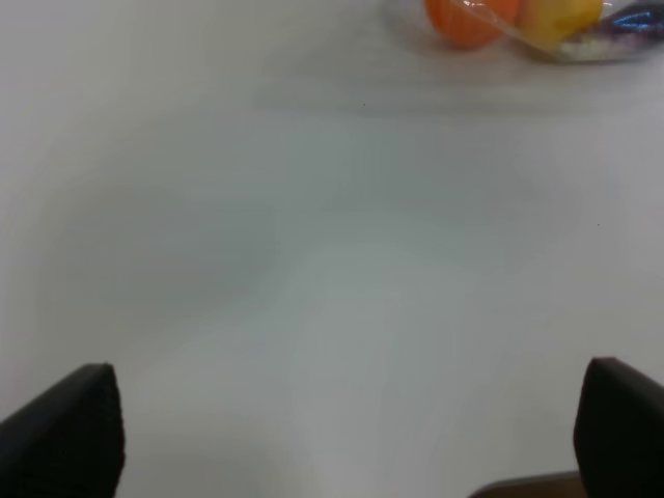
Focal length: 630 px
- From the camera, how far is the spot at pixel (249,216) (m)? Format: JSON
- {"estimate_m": 0.471}
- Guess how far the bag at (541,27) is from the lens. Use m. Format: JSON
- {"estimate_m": 0.514}
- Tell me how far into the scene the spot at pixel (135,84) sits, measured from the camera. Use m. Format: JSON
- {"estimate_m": 0.541}
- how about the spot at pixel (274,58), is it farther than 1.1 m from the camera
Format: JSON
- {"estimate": false}
